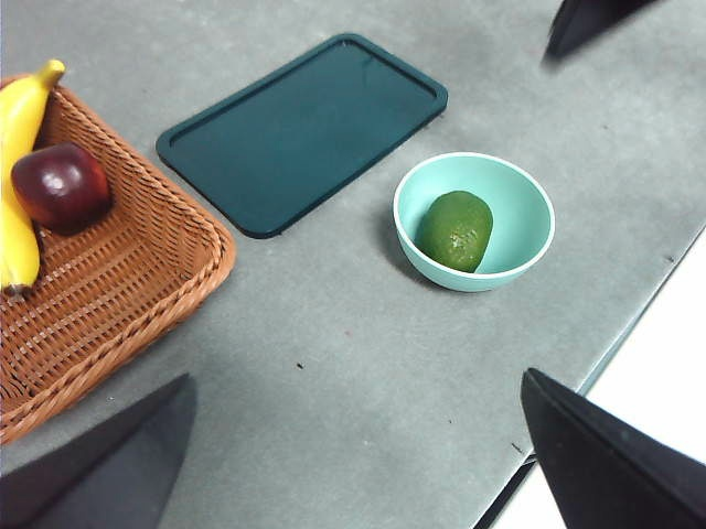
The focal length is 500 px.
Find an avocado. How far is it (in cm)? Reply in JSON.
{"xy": [455, 230], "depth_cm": 37.7}
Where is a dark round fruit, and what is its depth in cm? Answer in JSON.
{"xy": [60, 186], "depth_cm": 36.8}
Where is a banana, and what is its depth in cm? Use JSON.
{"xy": [19, 119], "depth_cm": 40.3}
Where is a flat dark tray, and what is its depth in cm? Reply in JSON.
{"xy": [302, 130], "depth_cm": 49.3}
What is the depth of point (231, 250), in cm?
34.2
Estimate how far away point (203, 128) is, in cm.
49.1
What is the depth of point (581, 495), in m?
0.095
